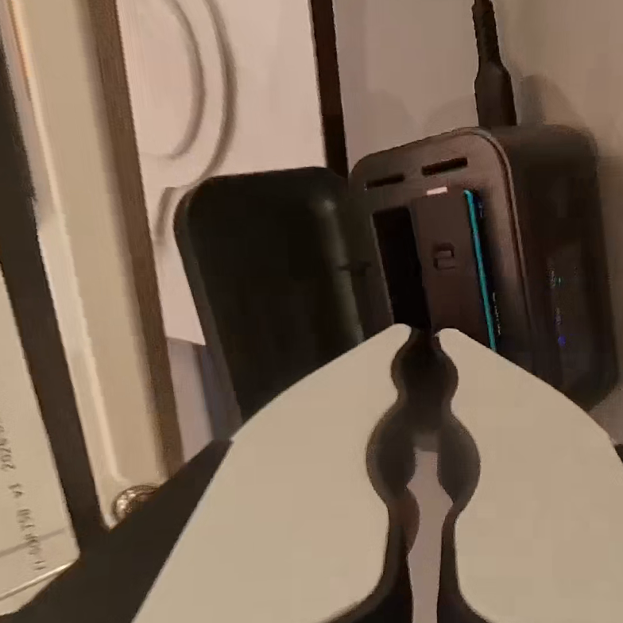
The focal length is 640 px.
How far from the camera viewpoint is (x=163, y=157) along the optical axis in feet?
0.94

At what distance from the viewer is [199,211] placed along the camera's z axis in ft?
0.49

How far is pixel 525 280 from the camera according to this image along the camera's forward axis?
0.436 ft

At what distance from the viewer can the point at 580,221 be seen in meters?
0.15

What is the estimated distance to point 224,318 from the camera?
0.494ft

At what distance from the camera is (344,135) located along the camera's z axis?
0.23 m
